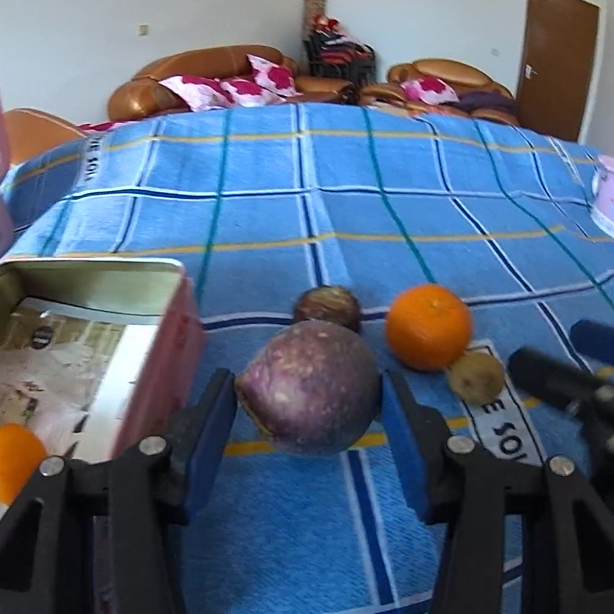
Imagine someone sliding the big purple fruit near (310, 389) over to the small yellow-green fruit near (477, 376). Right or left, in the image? Right.
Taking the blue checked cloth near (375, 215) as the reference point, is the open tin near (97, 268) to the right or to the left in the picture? Left.
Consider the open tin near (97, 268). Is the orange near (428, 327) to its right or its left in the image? Right.
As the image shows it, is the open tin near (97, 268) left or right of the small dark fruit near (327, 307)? Left.
